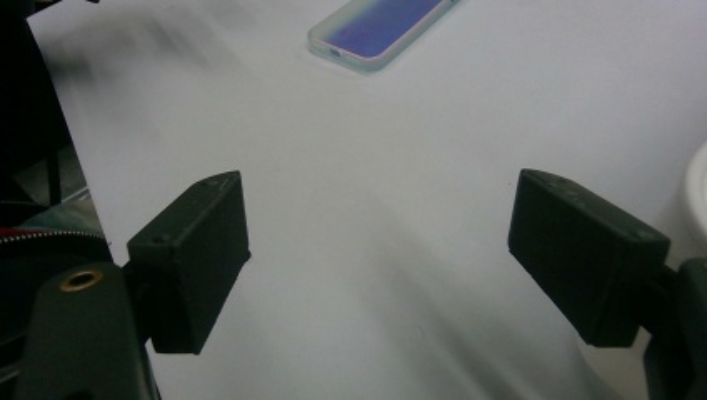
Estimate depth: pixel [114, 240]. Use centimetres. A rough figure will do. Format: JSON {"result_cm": 21}
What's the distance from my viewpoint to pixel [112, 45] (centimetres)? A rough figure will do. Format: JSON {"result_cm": 35}
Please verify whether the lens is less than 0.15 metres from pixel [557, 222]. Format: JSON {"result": true}
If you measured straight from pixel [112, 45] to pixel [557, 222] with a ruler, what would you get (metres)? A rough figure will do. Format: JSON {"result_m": 0.42}
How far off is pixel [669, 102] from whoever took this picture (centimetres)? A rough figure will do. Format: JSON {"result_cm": 20}
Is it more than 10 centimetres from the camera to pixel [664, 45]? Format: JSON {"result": true}
